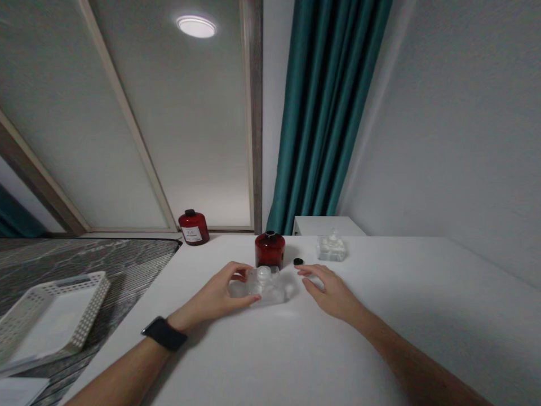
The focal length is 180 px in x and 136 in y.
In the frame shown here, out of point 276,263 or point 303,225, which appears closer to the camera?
point 276,263

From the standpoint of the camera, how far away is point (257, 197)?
144.4 centimetres

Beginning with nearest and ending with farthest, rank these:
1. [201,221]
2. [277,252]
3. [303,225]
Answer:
[277,252] → [201,221] → [303,225]

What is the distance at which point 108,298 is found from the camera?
576mm

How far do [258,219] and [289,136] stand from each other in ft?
3.055

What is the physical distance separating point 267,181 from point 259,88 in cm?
70.1

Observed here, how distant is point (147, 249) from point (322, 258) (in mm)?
780

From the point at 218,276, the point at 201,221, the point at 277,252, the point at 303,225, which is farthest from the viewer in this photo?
the point at 303,225

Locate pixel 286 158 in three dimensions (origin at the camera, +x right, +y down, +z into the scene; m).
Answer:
(0.099, -0.364, 1.105)

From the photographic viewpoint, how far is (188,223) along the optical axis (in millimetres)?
515

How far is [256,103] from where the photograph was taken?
1038mm

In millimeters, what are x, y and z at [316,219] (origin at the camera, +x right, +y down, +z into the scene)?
(316, 156, 1216)

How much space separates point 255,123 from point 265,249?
3.474ft

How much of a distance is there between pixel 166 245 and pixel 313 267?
0.746 metres

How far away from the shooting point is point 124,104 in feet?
3.513

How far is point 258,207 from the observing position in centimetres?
151.8

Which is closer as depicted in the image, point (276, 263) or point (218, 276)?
point (218, 276)

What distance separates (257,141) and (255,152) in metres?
0.089

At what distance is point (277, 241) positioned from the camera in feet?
1.374

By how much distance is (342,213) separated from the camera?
5.021 feet

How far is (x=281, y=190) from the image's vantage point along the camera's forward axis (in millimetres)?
1242

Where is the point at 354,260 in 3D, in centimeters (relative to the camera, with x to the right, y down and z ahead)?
(23.7, 21.5, 49.4)
